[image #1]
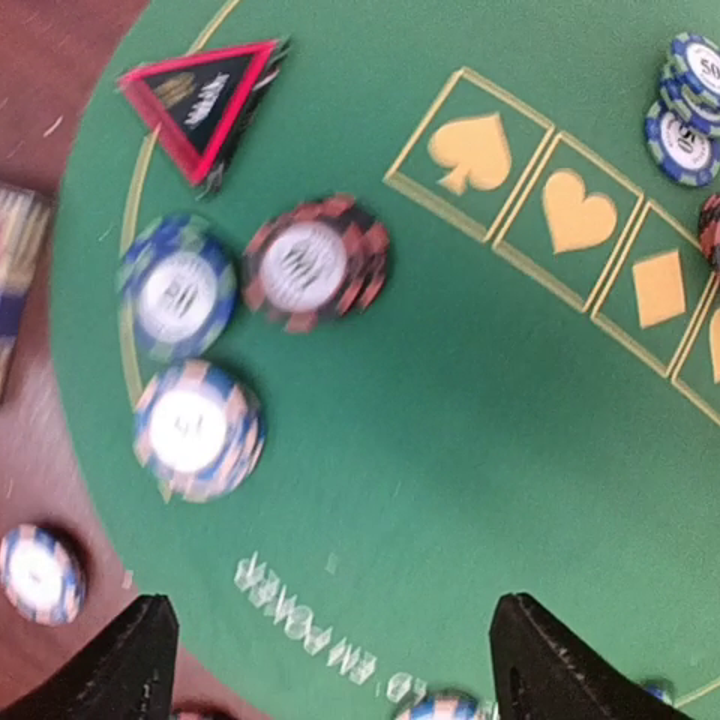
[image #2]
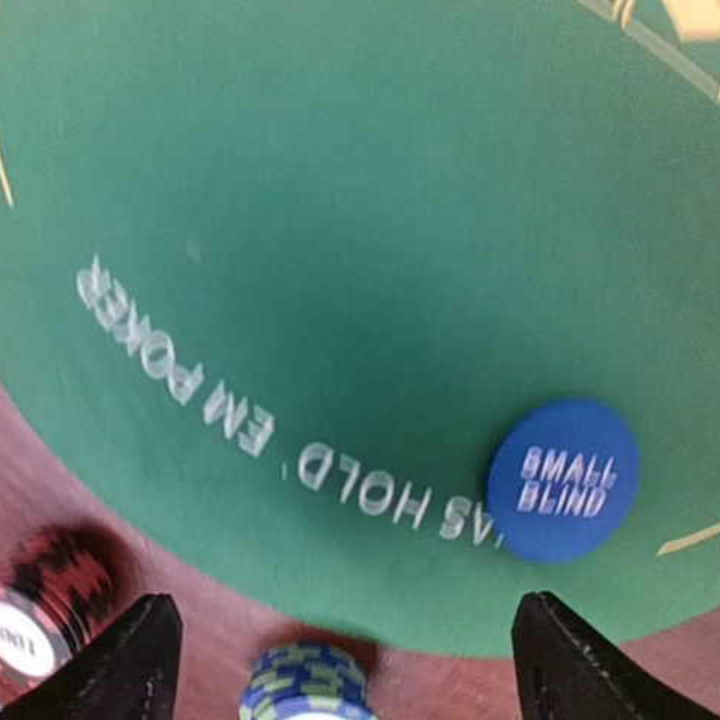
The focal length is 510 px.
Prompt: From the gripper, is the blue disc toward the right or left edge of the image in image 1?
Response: Right.

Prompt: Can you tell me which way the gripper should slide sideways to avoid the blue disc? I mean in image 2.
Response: Left.

